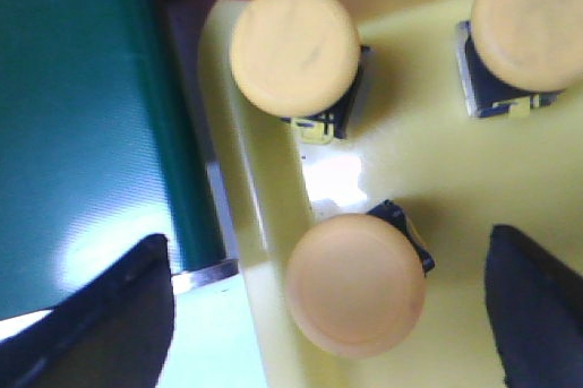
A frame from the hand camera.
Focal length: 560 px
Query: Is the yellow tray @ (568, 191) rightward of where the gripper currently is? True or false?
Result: true
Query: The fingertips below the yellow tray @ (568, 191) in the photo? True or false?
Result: true
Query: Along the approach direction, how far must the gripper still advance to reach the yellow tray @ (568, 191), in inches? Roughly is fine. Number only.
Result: 4
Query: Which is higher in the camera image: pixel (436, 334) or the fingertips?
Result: the fingertips
